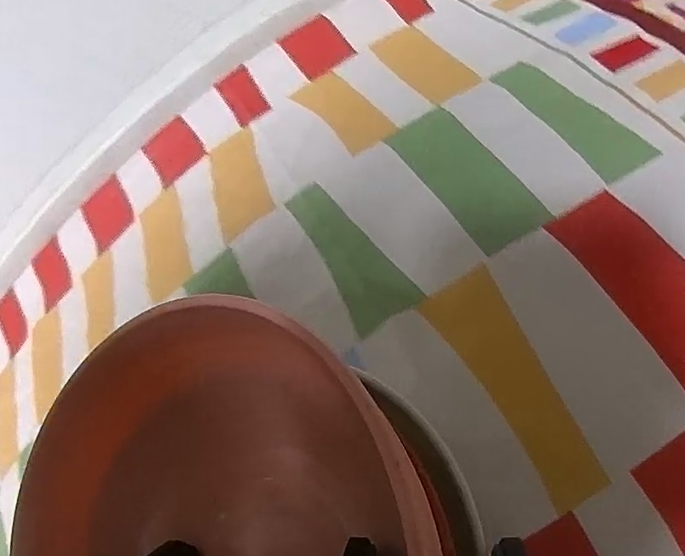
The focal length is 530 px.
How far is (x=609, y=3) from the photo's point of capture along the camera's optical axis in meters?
0.29

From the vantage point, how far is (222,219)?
1.060ft

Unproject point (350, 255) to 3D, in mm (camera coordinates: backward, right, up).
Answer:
(-258, 4, 11)

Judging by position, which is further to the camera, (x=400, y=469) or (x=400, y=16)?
(x=400, y=16)

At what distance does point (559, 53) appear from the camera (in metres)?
0.28

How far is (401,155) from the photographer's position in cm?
28.2

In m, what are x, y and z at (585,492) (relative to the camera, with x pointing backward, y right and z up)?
(-0.155, 0.083, -0.071)

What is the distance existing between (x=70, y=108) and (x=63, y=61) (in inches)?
1.68

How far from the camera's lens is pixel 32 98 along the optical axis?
0.35 meters

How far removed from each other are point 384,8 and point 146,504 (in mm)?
367

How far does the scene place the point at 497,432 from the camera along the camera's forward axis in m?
0.18

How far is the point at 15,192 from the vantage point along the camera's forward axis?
39.6 cm

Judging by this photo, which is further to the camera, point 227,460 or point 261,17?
point 261,17

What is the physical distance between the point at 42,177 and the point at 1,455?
8.98 inches

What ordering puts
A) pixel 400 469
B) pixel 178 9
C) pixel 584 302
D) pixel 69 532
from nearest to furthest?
pixel 400 469 → pixel 69 532 → pixel 584 302 → pixel 178 9

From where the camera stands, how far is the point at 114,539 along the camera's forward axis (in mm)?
136

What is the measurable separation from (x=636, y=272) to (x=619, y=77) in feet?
0.43

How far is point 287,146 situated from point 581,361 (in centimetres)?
22.9

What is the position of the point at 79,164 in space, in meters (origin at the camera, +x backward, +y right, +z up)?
(-0.404, -0.224, 0.108)

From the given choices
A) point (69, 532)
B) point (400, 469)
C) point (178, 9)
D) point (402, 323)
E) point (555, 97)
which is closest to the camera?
point (400, 469)

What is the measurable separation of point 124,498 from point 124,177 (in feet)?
1.03

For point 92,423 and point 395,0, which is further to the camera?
point 395,0

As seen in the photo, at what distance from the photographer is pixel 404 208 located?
26.0 cm
